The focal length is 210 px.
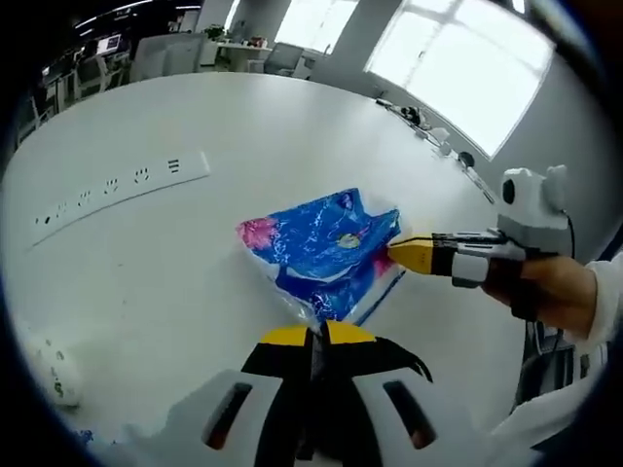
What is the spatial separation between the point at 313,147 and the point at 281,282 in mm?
257

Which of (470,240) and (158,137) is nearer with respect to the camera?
(470,240)

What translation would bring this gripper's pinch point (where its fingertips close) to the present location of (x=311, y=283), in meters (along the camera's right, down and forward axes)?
(-0.001, -0.018, 0.001)

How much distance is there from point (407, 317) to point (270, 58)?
300.0 centimetres

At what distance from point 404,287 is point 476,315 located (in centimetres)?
15.8

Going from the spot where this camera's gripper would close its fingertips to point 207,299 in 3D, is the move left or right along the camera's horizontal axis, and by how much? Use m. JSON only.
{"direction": "left", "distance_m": 0.077}

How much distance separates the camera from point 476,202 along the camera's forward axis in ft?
1.859

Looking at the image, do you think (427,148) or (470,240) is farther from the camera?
(427,148)

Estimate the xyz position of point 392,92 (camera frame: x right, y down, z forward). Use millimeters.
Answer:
(822, -1515, 1765)

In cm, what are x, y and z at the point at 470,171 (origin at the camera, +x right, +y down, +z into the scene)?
(94.9, -36.9, 97.4)

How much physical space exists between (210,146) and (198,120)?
0.319ft

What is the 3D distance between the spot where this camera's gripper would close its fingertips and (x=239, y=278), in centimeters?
6.4

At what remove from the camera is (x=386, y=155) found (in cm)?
42.9

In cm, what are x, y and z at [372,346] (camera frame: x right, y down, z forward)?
(2.4, 5.1, 7.8)

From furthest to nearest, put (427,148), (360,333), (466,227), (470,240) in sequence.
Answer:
(427,148)
(466,227)
(470,240)
(360,333)

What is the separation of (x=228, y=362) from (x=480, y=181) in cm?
140.1

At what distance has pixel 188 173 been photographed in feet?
0.626

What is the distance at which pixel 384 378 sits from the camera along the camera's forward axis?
0.053 meters

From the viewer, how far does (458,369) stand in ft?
0.504

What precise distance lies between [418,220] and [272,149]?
24.8 cm

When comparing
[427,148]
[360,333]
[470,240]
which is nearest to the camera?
[360,333]

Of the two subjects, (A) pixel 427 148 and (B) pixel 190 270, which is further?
(A) pixel 427 148

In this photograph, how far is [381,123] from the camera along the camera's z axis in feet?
2.102

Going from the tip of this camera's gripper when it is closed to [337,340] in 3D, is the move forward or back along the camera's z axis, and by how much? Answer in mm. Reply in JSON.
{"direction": "back", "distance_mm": 38}

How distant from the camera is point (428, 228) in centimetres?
29.9

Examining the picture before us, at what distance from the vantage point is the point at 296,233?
5.83 inches

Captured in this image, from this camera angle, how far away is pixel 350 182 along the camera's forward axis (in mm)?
290
